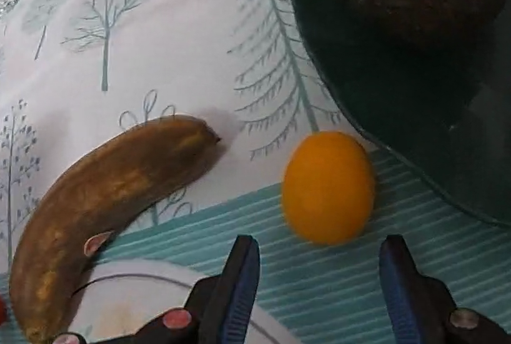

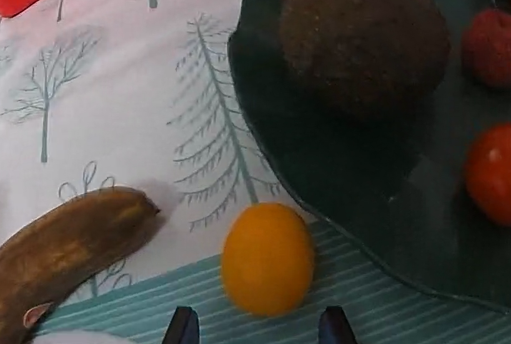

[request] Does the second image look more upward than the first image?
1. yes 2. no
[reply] 1
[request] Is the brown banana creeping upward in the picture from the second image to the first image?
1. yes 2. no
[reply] 1
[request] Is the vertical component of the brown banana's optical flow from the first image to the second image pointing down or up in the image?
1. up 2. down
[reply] 2
